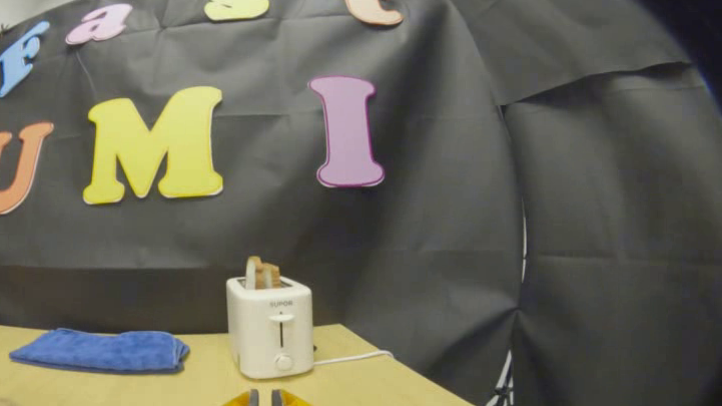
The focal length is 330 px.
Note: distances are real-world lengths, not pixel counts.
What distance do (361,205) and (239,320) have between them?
1.335 ft

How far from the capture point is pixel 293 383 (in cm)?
44.1

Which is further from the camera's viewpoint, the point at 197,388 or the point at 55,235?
the point at 55,235

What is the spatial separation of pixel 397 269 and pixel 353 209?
18.5cm

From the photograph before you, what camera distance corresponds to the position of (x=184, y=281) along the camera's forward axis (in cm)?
64.4

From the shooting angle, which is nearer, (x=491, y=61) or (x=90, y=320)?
(x=90, y=320)

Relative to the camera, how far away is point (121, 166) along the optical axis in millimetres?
646

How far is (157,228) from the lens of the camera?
64.7 cm

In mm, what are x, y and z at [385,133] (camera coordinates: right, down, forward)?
(63, -184, 765)

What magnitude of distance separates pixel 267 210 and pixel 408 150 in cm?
35.8

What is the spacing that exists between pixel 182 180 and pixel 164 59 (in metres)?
0.420

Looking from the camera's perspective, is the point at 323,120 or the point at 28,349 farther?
the point at 323,120

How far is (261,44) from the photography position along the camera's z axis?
2.566 feet

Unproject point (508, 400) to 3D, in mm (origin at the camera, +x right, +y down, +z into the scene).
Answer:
(457, 544, 689)

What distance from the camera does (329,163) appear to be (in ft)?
2.405

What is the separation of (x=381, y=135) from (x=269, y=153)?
0.258 m

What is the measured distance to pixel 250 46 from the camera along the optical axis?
775 millimetres

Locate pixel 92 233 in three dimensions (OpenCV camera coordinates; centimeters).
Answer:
(-62.6, 4.9, 59.5)

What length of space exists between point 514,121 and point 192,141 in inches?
29.44

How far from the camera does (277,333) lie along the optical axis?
456mm

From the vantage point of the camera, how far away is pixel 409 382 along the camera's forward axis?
1.491 ft
